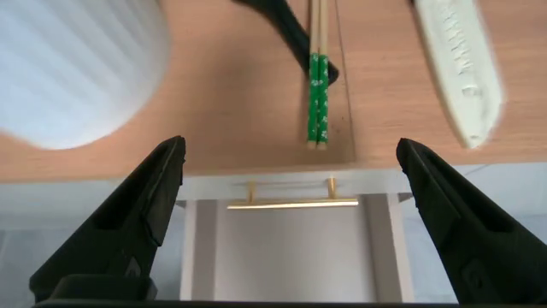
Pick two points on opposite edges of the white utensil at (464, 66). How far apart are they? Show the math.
Physical size ≈ 5.7 cm
Edges: (431, 77), (494, 58)
Size in the image = √((494 − 431)² + (77 − 58)²) = 66 px
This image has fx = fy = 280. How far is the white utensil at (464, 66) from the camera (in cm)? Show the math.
Distance from the camera = focal length × physical size / size in the image = 280 × 5.7 / 66 = 24.2 cm
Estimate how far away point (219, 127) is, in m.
0.23
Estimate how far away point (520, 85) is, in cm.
23.4
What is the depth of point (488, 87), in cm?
22.7
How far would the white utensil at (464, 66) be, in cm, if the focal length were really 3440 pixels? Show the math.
Distance from the camera = focal length × physical size / size in the image = 3440 × 5.7 / 66 = 297.1 cm
